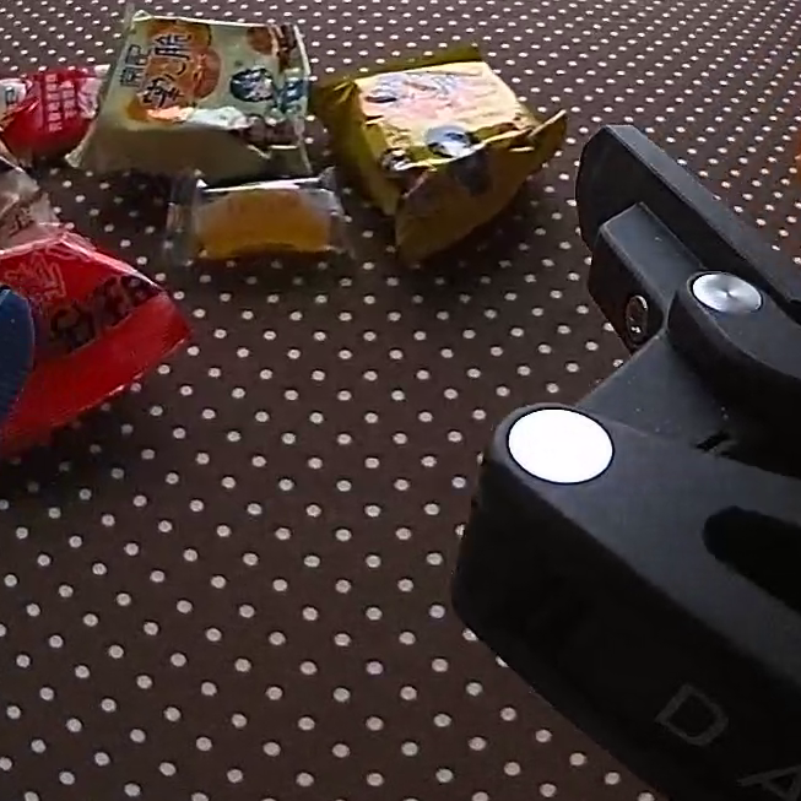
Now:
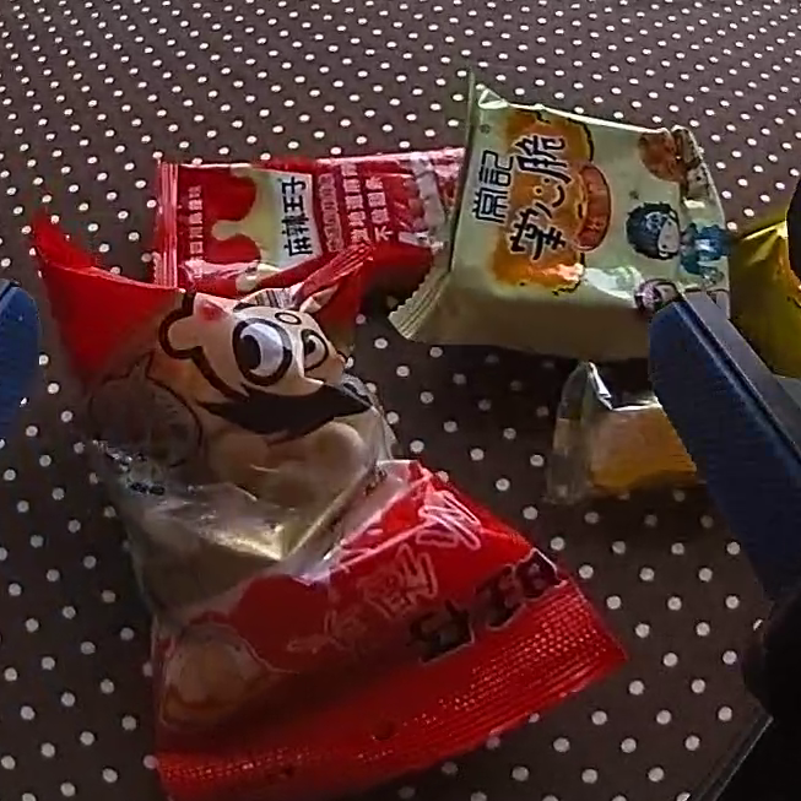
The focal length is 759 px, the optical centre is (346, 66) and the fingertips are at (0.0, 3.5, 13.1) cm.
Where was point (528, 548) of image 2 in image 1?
[130, 270]
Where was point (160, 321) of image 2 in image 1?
out of view
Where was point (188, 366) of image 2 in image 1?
out of view
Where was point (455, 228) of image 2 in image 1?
[106, 93]
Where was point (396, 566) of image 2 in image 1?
[34, 269]
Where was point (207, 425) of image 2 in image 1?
out of view
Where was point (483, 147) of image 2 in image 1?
[130, 43]
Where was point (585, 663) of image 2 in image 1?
[167, 341]
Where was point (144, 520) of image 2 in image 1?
out of view
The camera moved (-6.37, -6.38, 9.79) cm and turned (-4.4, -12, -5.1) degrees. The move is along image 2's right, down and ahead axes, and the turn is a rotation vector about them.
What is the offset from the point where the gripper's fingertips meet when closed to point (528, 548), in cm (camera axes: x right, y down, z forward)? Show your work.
In image 1: (130, 270)
Lens distortion: too large to triangulate
Depth by eye: about 12.9 cm
Right of the camera: about 3.7 cm
Down from the camera: about 9.8 cm
From the fingertips = (right, down, depth) - fingertips = (3.7, 9.8, 12.9) - (0.0, 3.5, 13.1) = (3.7, 6.3, -0.2) cm
Between the fingers? no
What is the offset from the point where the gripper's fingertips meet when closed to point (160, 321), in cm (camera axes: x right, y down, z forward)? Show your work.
In image 1: out of view, so can't triangulate
Depth by eye: about 15.4 cm
Right of the camera: about -4.0 cm
Down from the camera: about 5.5 cm
From the fingertips = (right, down, depth) - fingertips = (-4.0, 5.5, 15.4) - (0.0, 3.5, 13.1) = (-4.0, 2.0, 2.3) cm
Between the fingers? no
